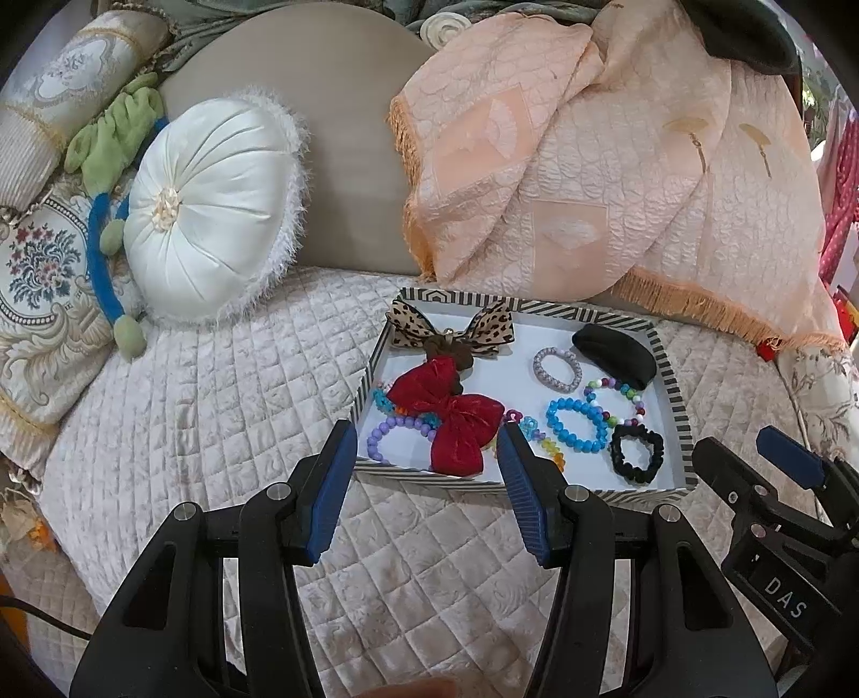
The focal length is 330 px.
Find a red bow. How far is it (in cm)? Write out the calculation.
Position in the image: (470, 417)
Edges: (422, 364), (482, 460)
Apparent size = sqrt((482 - 422)^2 + (460 - 364)^2) = 113 px
Real size: about 10.0 cm
Distance = focal length * real size / apparent size = 330 * 10.0 / 113 = 29.2 cm
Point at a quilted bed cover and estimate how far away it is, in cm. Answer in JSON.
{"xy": [428, 580], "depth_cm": 21.1}
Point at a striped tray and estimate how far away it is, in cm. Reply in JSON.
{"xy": [505, 379], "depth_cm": 34.5}
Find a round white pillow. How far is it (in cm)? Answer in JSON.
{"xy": [219, 185], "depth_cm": 33.9}
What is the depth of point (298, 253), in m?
0.547
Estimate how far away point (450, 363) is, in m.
0.292
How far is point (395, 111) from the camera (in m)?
0.361
